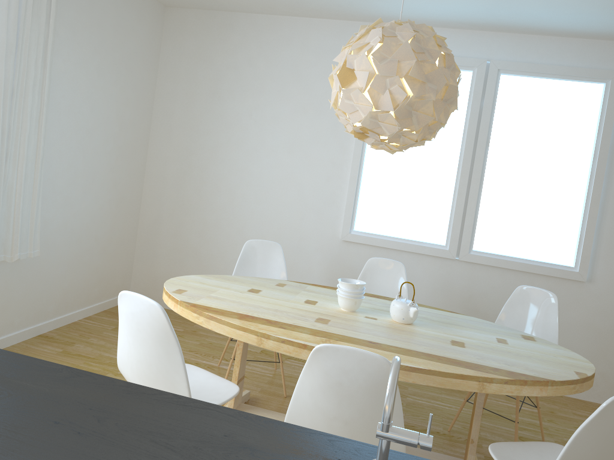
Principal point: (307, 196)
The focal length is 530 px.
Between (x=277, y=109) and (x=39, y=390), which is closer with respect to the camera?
(x=39, y=390)

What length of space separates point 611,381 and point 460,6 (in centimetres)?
298

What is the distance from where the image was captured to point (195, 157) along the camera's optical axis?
4.73m

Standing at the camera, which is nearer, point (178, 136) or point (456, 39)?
point (456, 39)

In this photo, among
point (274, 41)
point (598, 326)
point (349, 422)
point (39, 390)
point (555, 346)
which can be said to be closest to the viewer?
point (39, 390)

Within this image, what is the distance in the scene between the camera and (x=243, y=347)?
2844 millimetres

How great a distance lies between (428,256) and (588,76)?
1795mm

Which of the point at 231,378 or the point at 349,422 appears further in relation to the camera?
the point at 231,378

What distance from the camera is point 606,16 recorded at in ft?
11.4

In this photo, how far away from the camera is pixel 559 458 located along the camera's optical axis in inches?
67.0

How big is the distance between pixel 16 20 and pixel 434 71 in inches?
94.6

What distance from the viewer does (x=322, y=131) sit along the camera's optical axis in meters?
4.46

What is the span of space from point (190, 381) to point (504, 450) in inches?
51.8

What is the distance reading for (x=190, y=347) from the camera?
3968 millimetres

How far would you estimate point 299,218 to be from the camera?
4.52 metres

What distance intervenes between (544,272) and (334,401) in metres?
2.86

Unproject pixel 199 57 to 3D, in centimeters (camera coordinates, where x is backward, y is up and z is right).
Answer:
(-470, 123, -95)

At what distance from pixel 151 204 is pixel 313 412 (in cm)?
344

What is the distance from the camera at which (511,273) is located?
413cm

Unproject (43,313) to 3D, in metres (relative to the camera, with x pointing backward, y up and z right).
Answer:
(-3.81, -0.84, -1.89)

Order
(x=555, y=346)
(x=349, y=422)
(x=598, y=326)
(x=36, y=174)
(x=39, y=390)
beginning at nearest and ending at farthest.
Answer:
(x=39, y=390) < (x=349, y=422) < (x=555, y=346) < (x=36, y=174) < (x=598, y=326)

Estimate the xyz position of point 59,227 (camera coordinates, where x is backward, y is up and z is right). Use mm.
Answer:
(-3832, -222, -1786)

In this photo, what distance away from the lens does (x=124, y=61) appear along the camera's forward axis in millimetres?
4287
